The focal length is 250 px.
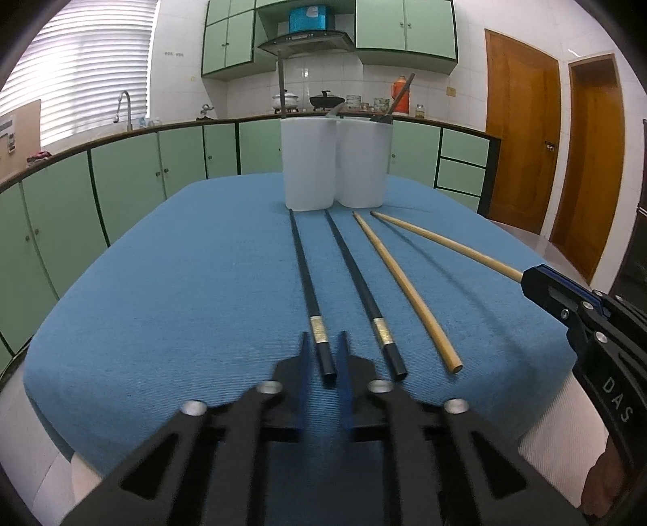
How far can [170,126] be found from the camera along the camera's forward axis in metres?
1.15

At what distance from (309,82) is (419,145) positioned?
1300 mm

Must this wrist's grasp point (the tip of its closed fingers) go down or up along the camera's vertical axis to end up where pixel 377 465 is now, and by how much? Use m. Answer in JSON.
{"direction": "down", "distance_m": 0.042}

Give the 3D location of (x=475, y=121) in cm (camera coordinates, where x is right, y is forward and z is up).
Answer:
(137.2, 160.7, 138.5)

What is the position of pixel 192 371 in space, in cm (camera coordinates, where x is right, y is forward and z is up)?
(-6.9, 11.0, -5.0)

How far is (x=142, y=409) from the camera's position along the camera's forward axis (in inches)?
3.35

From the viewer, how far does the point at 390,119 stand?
278 millimetres

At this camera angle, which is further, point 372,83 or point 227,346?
point 372,83

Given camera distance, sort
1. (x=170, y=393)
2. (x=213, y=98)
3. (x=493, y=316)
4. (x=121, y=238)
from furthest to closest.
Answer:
(x=213, y=98)
(x=121, y=238)
(x=493, y=316)
(x=170, y=393)

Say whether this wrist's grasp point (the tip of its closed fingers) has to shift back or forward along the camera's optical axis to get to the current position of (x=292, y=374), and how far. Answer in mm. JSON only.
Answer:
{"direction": "back", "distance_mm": 39}

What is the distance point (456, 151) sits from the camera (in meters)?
1.42

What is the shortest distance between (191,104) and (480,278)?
2652 millimetres

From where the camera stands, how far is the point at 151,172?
113.5 cm

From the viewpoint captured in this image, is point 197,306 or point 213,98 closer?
point 197,306

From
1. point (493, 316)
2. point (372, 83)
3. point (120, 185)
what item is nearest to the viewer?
point (493, 316)

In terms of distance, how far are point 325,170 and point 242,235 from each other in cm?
13.3

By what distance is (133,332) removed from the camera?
12.7cm

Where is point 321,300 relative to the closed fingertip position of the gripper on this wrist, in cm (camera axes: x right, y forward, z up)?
(-0.1, 3.4, 1.8)

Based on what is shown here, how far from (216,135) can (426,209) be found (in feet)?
6.21

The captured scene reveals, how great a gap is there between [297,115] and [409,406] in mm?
2038

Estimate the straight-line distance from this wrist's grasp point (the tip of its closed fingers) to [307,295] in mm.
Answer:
42

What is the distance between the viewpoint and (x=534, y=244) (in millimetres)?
1617

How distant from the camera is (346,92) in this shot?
72.25 inches

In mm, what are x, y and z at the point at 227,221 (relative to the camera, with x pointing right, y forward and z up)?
(-118, 285, 66)

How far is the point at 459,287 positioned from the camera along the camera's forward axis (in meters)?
0.18

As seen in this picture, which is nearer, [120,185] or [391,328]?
[391,328]

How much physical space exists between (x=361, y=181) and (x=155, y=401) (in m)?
0.32
